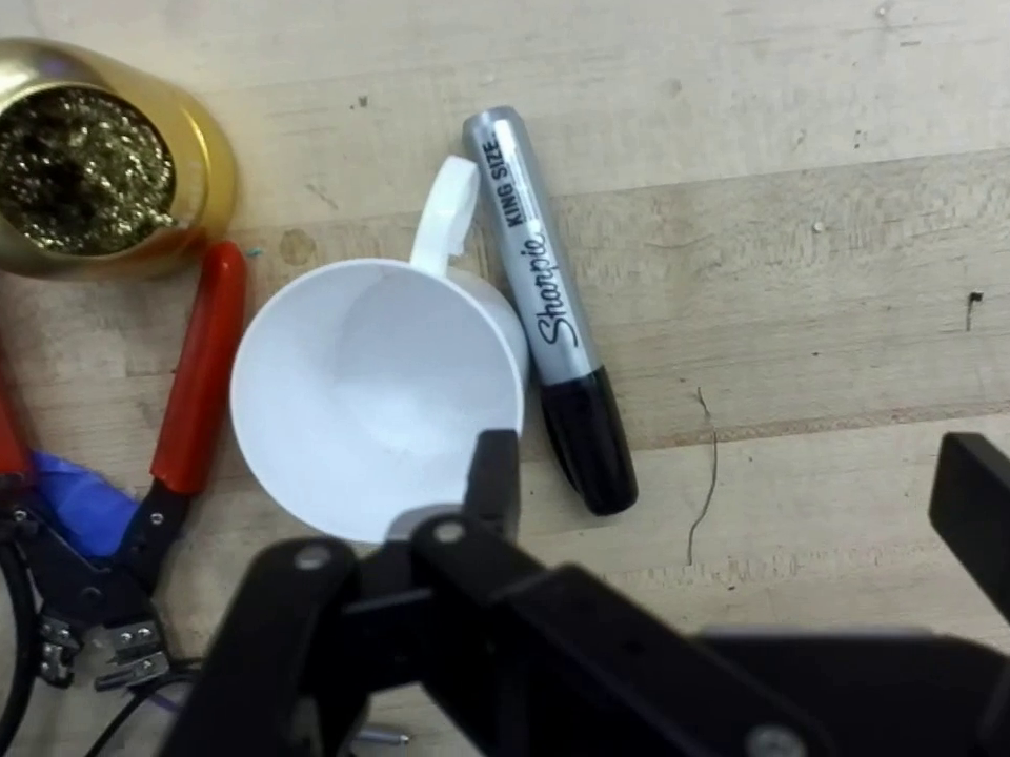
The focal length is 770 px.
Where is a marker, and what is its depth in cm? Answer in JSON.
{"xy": [551, 305], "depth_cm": 24.9}
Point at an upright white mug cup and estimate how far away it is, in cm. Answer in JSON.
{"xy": [368, 380], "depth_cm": 26.4}
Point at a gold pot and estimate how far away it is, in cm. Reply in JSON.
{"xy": [201, 157], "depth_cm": 23.8}
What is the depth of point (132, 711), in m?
0.28
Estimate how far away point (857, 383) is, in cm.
27.6
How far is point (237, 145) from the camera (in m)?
0.26
